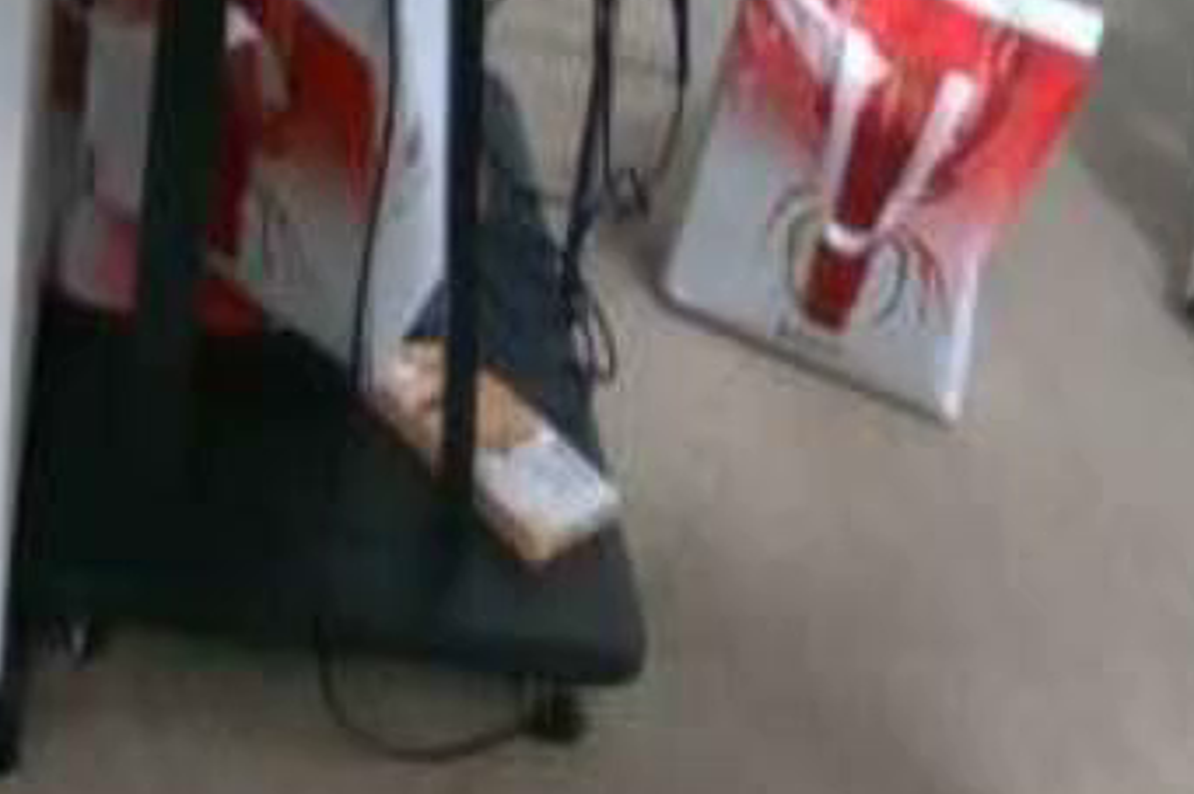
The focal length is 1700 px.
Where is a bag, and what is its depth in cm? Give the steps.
Pixel: (905, 85)
Edge pixels: (718, 86), (1018, 205)
Apparent size = √((1018 - 718)² + (205 - 86)²) = 323 px
Real size ≈ 27.3 cm
Depth = focal length × real size / apparent size = 1700 × 27.3 / 323 = 143.7 cm
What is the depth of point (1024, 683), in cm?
136.2
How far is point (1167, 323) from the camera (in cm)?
185.7
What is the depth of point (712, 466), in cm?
145.3
